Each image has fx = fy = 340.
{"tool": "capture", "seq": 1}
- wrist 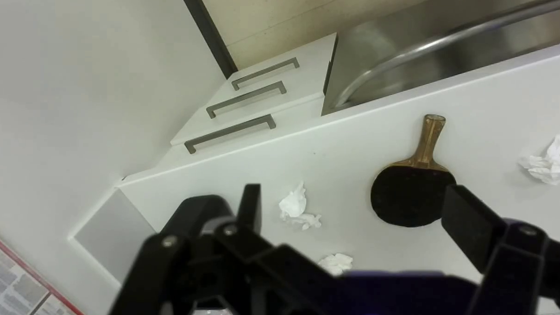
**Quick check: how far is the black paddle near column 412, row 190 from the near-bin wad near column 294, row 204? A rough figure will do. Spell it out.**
twenty-three centimetres

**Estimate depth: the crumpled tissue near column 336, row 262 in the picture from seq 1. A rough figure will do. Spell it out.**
seventy-eight centimetres

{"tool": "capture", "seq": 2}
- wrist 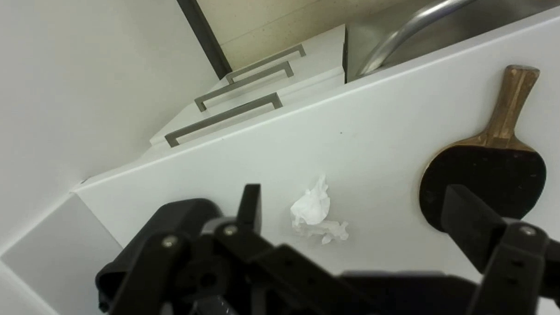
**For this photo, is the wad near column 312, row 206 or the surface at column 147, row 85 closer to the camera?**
the wad near column 312, row 206

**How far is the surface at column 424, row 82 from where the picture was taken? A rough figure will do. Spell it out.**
forty-one centimetres

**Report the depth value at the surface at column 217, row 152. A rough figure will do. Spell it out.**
fifty centimetres

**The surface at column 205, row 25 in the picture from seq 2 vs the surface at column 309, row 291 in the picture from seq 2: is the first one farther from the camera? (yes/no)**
yes

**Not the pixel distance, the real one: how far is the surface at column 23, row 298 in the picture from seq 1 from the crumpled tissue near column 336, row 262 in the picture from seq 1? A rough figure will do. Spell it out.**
fifty-nine centimetres

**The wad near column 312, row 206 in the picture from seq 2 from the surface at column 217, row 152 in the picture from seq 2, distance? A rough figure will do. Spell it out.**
sixteen centimetres

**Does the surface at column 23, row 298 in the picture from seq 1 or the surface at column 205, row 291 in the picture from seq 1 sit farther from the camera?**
the surface at column 23, row 298 in the picture from seq 1

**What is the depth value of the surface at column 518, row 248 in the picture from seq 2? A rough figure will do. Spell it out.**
ten centimetres

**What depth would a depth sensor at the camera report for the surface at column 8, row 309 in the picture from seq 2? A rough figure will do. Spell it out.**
forty-six centimetres

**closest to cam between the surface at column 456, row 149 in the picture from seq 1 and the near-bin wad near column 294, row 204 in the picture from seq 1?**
the surface at column 456, row 149 in the picture from seq 1

